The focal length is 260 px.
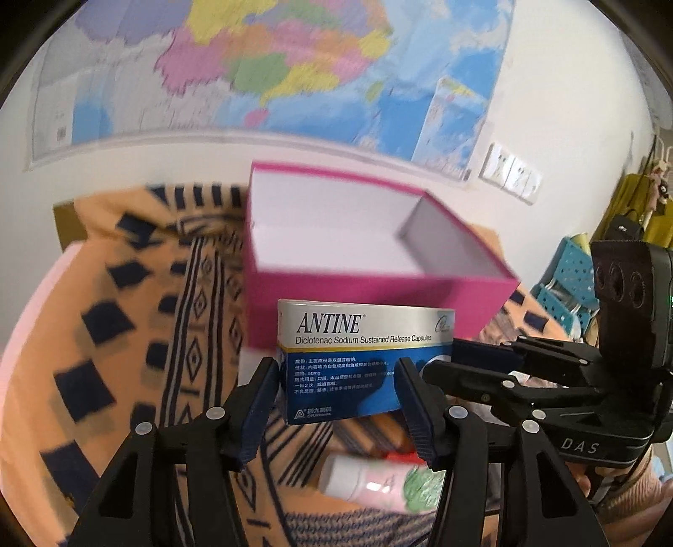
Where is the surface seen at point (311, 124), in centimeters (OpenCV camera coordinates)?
(-3.9, -26.0, 33.1)

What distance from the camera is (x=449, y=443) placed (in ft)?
0.215

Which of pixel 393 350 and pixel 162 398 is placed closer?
pixel 393 350

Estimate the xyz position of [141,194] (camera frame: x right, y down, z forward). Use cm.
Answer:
(-29.3, -15.3, 28.3)

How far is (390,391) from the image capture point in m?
0.130

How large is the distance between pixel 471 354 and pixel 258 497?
0.171 meters

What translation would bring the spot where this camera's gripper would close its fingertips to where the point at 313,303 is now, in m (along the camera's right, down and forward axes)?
(-0.010, -0.032, -0.019)

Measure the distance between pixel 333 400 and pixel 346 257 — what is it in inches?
10.84

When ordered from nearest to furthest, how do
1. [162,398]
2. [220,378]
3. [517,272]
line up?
[162,398]
[220,378]
[517,272]

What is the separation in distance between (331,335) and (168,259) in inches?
11.12

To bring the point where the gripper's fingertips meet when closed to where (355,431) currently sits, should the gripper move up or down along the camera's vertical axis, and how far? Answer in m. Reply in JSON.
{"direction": "down", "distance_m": 0.074}

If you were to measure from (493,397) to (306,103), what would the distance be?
0.410 meters

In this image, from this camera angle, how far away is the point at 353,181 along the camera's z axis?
1.184 feet

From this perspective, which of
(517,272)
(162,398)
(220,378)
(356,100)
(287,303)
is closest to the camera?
(287,303)

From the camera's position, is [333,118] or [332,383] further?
[333,118]

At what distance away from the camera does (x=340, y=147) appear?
366mm

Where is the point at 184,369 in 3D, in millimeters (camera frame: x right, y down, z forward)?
(-130, 62, 186)

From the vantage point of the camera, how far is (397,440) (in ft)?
0.622

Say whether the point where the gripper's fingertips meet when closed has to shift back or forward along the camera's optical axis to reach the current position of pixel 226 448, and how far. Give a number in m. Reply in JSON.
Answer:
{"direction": "back", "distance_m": 0.068}

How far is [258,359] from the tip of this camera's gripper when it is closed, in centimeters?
8.2

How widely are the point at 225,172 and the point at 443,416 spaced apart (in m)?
0.412

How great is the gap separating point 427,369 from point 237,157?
381 mm

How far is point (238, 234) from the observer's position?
1.147 ft

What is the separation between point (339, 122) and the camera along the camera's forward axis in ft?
1.106

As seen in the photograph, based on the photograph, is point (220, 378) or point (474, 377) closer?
point (474, 377)

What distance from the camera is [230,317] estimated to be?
0.244m

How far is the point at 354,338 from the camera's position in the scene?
0.119 metres
